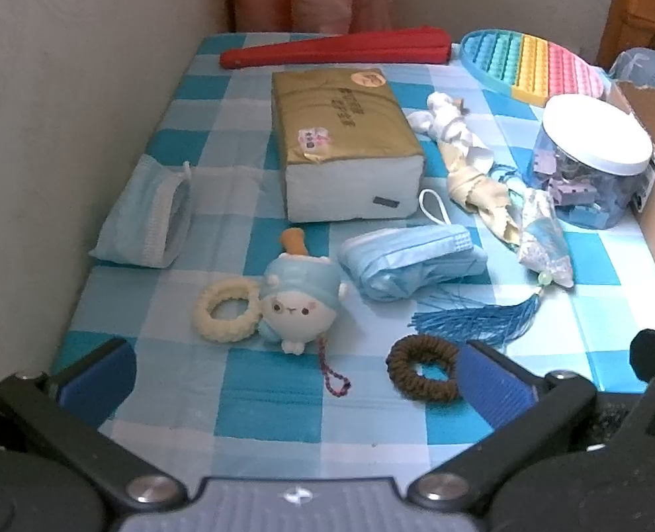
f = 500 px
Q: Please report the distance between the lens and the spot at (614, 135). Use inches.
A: 13.0
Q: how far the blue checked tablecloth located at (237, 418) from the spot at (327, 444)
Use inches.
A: 1.9
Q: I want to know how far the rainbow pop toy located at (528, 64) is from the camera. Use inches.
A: 21.1
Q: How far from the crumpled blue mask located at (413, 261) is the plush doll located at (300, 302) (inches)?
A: 2.9
